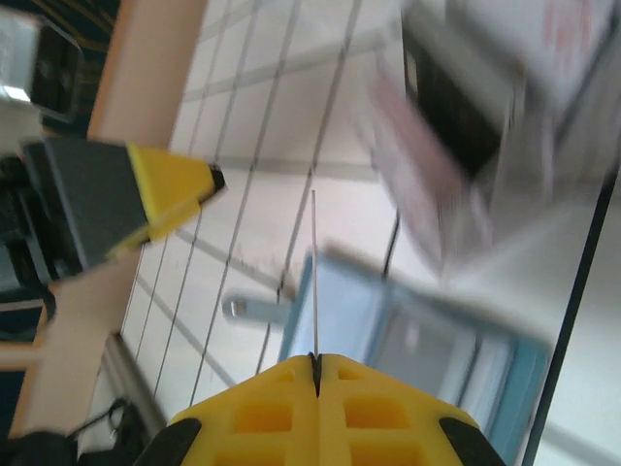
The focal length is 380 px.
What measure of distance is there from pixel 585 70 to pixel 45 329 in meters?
0.781

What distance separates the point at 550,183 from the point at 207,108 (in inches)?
18.59

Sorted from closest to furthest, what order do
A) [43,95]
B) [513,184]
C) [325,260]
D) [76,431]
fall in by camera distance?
[513,184]
[43,95]
[325,260]
[76,431]

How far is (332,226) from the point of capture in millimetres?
279

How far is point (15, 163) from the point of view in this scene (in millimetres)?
174

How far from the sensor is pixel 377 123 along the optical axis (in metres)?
0.190

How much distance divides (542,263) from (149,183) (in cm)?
17.6

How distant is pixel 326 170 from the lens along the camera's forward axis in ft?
0.973

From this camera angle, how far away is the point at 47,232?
0.173 meters

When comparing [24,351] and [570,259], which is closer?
[570,259]

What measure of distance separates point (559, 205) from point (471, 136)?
0.058 meters

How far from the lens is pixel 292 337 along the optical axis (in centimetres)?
27.0

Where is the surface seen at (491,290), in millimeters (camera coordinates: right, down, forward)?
(86, 25, 181)

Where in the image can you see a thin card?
(313, 272)

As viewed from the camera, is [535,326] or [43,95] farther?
[43,95]

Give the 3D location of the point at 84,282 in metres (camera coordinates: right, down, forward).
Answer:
(-0.396, 0.079, 0.668)

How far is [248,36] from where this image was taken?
1.528 ft

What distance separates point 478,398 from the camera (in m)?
0.172
